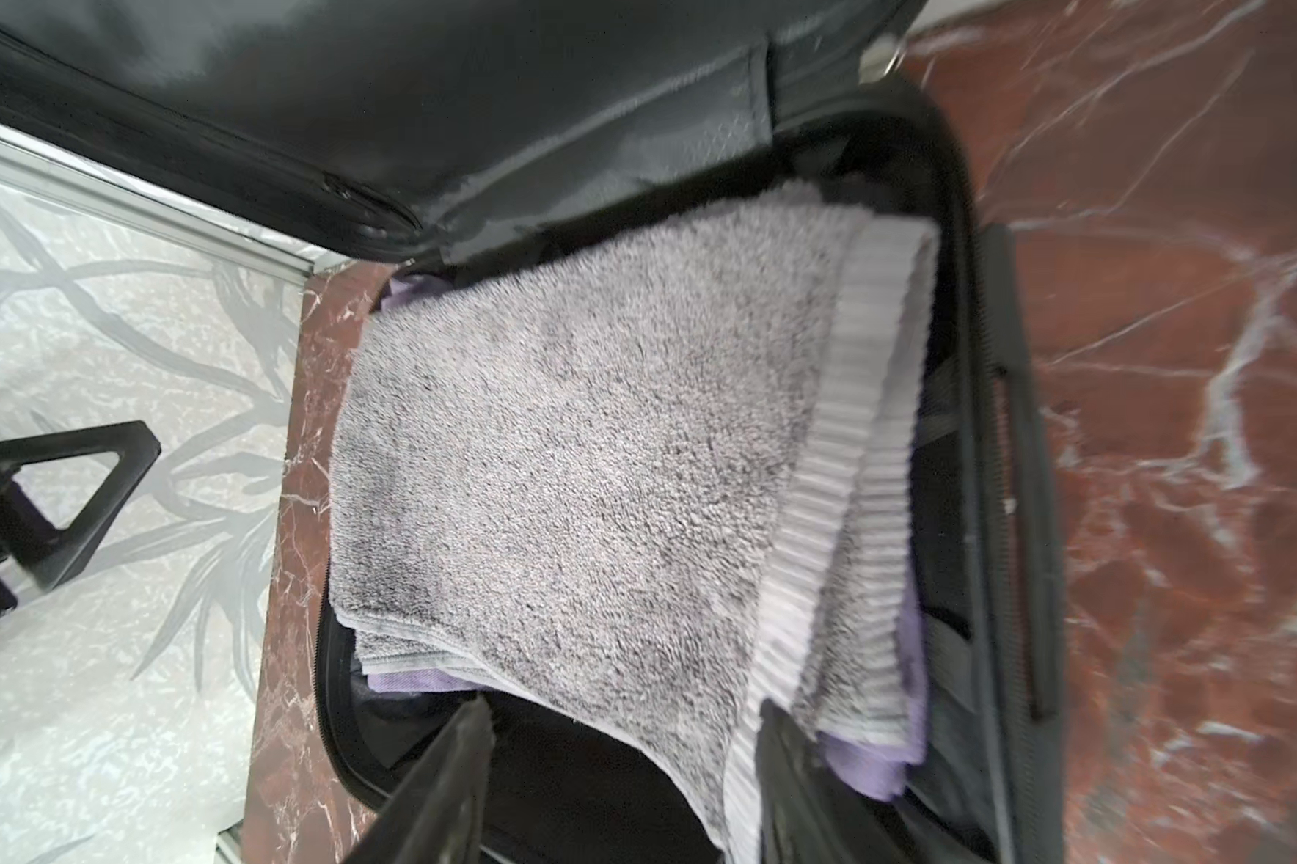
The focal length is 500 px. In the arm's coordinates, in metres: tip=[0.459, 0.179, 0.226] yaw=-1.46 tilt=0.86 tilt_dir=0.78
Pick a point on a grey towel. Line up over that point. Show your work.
Grey towel: pixel (606, 426)
Going straight down, the gripper lands at: (773, 639)
Gap right in the picture ≈ -0.064 m
Gap up in the picture ≈ 0.077 m
Picture right, in the arm's axes = (cos(yaw), sin(yaw)) = (cos(-1.46), sin(-1.46)) = (0.111, -0.994)
Picture up, in the arm's axes = (-sin(yaw), cos(yaw)) = (0.994, 0.111)
Move = gap right · picture right + gap up · picture up = -0.064 · (0.111, -0.994) + 0.077 · (0.994, 0.111) = (0.069, 0.072) m
Goal = tip + move = (0.459, 0.179) + (0.069, 0.072) = (0.528, 0.251) m
Length of the move = √(0.069² + 0.072²) = 0.100 m
Lined up before moving (within 0.02 m)? 0.100 ≥ 0.02, so no
